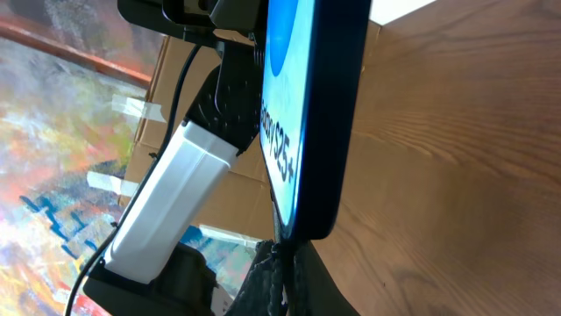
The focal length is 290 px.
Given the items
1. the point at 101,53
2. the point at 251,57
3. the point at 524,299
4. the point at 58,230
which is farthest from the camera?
the point at 58,230

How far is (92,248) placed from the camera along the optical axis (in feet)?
3.097

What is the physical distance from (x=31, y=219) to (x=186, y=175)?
97.5 cm

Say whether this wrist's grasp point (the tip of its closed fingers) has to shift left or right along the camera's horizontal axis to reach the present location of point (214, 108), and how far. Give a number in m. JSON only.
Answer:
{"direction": "left", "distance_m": 0.049}

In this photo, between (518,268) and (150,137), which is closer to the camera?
(518,268)

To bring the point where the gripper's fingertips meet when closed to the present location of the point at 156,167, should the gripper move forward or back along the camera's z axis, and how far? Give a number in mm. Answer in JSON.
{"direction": "forward", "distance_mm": 150}

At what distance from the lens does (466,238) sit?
39.7 cm

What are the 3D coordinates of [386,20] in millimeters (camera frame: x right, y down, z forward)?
(327, -413, 855)

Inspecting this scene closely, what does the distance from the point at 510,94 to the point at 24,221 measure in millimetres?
1268

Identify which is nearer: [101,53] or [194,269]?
[194,269]

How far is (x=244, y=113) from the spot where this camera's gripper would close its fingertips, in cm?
14.7

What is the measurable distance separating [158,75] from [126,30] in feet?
0.534

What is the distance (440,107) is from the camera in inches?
20.82

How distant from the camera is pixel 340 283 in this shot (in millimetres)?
658

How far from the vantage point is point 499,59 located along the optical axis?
1.442ft

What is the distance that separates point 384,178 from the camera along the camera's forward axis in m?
0.627

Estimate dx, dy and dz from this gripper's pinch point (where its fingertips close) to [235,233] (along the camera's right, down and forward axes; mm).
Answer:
(-149, 230, 898)

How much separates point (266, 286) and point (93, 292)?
10.76 inches

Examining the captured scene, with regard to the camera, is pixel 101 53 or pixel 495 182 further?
pixel 101 53

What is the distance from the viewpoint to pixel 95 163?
35.40 inches

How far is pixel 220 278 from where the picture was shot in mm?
1040

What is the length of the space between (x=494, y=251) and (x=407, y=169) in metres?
0.229

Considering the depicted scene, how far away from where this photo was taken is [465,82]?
1.610 ft

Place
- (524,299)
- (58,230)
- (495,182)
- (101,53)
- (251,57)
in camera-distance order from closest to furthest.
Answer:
(251,57), (524,299), (495,182), (101,53), (58,230)

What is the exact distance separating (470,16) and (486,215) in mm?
383

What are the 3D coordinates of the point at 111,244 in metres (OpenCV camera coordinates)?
(-0.156, 0.082, 0.265)

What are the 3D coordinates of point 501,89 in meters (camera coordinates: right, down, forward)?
(0.332, -0.099, 0.418)
